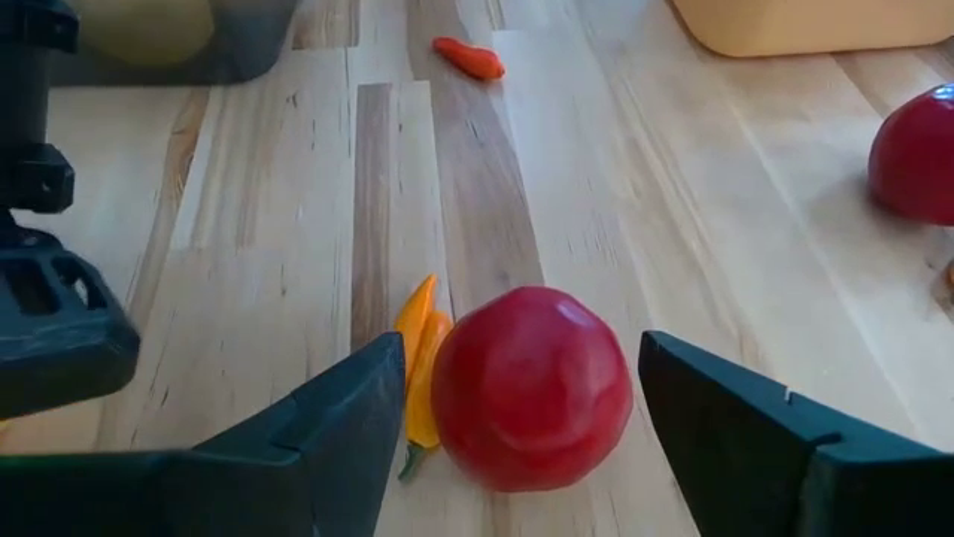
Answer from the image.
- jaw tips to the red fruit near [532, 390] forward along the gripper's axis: 23 millimetres.
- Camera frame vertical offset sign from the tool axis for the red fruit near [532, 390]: Down.
